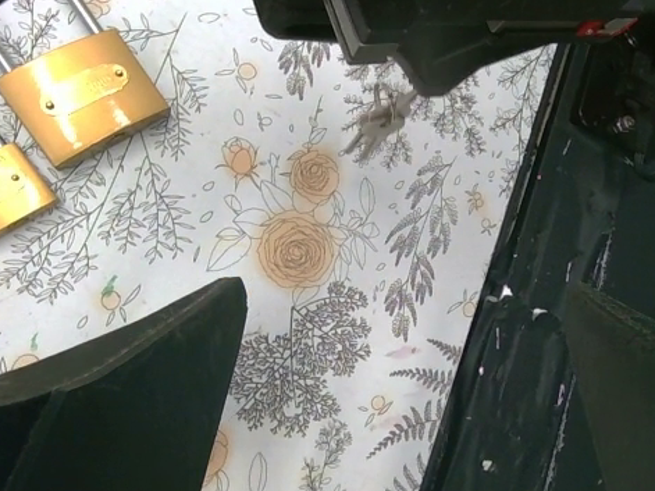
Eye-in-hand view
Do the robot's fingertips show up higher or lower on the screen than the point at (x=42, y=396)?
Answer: higher
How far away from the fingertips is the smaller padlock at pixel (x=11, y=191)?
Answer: roughly 189 mm
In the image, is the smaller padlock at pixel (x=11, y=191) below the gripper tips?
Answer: no
